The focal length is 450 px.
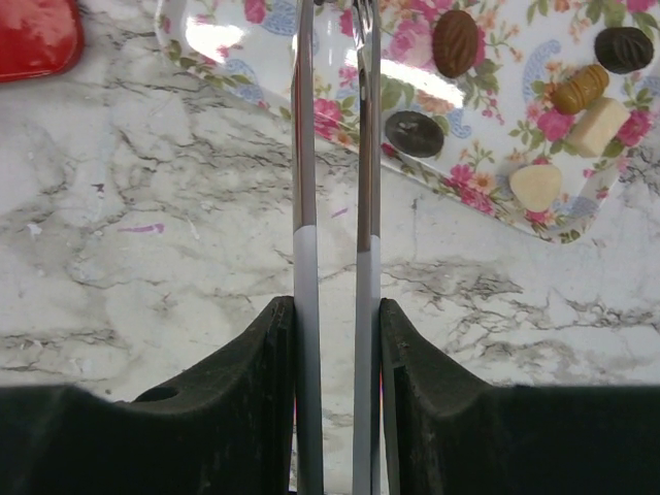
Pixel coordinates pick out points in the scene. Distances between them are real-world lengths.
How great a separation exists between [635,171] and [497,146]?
0.368 ft

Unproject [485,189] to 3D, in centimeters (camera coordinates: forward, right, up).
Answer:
(29.4, 10.4, 3.9)

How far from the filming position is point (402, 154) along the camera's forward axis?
0.910ft

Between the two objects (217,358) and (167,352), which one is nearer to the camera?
(217,358)

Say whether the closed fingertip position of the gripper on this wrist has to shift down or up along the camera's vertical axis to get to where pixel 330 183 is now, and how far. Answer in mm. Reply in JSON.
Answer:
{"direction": "up", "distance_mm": 60}

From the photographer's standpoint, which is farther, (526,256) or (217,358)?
(526,256)

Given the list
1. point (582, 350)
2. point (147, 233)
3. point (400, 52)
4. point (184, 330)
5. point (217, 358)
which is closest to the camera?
point (217, 358)

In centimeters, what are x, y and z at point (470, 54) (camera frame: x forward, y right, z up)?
(25.4, 8.2, 11.2)

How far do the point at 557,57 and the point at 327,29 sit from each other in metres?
0.145

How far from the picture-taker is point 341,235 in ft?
0.972

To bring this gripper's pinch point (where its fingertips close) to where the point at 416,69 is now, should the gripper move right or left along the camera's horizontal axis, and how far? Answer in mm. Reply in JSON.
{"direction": "right", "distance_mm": 48}

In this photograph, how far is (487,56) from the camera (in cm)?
26.7

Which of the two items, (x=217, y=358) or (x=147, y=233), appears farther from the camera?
(x=147, y=233)

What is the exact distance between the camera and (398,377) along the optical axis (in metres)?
0.082

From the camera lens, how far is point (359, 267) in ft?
0.450

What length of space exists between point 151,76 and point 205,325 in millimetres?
157

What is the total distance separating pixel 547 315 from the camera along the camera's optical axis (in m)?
0.336

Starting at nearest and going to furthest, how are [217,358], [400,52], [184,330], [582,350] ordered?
[217,358] → [400,52] → [184,330] → [582,350]

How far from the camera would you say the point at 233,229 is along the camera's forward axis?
0.287 m

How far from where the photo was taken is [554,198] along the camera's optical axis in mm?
282

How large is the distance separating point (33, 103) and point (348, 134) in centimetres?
17.4

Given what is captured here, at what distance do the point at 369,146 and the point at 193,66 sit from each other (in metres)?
0.143

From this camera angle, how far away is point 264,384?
84mm

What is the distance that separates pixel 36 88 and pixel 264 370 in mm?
245

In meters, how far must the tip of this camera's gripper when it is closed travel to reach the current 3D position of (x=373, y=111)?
0.067

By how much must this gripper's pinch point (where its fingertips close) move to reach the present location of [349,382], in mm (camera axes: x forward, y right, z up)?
(184, 11, -81)

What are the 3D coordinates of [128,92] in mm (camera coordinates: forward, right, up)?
(256, -113, 87)
